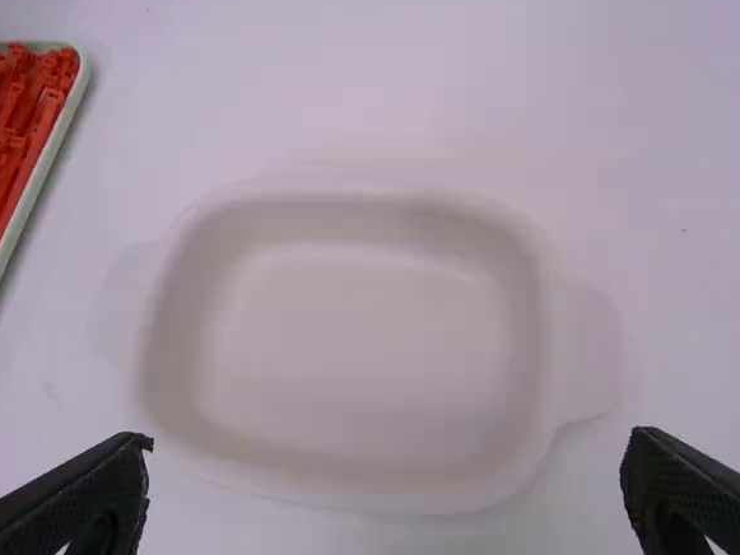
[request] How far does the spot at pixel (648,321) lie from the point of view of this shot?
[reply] Around 24.2 centimeters.
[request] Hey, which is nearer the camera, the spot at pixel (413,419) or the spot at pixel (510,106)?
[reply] The spot at pixel (413,419).
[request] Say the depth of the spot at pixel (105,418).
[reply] Around 26.4 centimeters.
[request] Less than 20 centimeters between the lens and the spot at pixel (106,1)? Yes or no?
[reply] No.
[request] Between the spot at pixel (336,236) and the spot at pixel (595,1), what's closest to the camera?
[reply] The spot at pixel (336,236).
